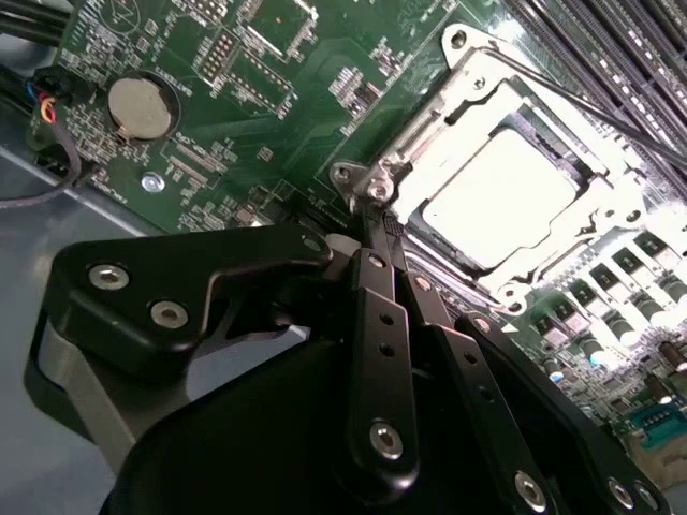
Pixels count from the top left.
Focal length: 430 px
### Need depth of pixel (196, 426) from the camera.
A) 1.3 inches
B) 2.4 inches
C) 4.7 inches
B

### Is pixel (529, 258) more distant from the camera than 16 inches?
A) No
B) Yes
A

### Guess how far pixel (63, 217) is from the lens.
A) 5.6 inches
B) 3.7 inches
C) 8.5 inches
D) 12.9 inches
A

